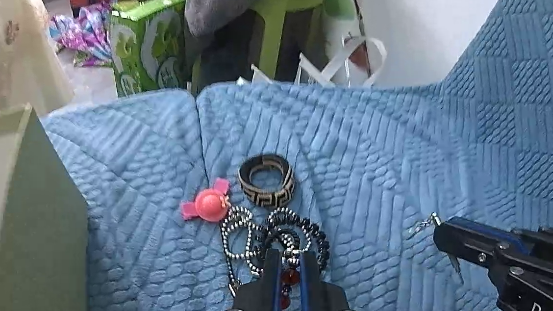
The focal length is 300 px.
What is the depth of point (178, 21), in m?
0.665
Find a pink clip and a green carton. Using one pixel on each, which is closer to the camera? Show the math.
Pink clip: pixel (209, 205), depth ≈ 21.7 cm
Green carton: pixel (147, 47), depth ≈ 61.7 cm
Comparison: 21.7 < 61.7
Answer: pink clip
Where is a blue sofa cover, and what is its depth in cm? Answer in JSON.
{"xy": [394, 165], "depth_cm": 30.7}
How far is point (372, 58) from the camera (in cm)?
72.2
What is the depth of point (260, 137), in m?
0.286
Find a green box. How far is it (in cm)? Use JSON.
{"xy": [37, 268], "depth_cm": 10.5}
